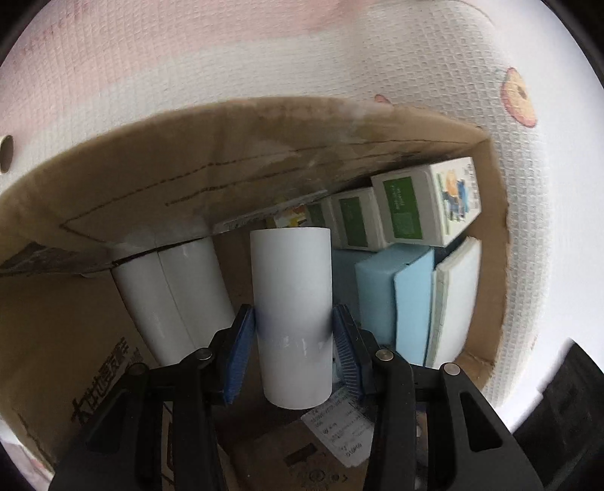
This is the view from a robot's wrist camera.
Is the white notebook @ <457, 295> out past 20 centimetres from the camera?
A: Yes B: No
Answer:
B
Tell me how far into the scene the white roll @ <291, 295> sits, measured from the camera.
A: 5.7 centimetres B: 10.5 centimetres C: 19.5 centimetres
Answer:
B
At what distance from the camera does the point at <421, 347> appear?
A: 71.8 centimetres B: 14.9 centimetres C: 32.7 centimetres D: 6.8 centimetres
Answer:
B
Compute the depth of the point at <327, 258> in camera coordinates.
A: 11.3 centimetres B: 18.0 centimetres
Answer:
A
